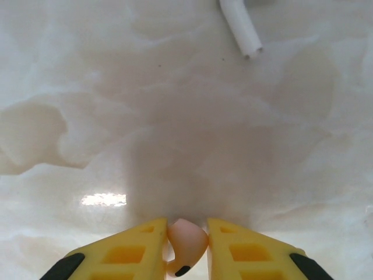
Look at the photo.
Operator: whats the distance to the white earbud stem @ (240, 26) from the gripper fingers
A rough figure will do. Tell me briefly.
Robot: Approximately 3 inches.
